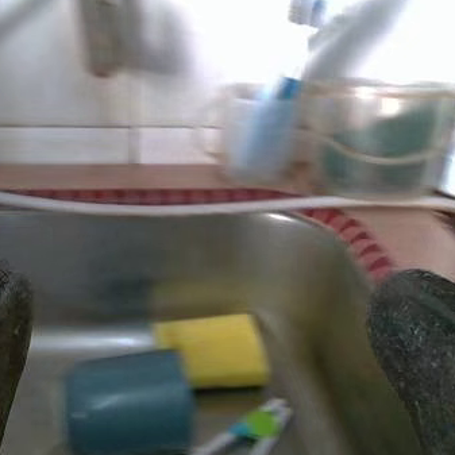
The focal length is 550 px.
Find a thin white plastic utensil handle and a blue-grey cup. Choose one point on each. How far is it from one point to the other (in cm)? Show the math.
Thin white plastic utensil handle: at (263, 446), depth: about 42.4 cm
Blue-grey cup: at (128, 404), depth: about 38.0 cm
Gap across the image: about 11.2 cm
Depth gap = 42.4 - 38.0 = 4.4 cm
Distance = sqrt(gap across the image^2 + depth gap^2) = sqrt(11.2^2 + 4.4^2) = 12.0 cm
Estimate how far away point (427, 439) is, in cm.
8.3
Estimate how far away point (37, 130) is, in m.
0.508
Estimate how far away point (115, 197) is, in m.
0.462
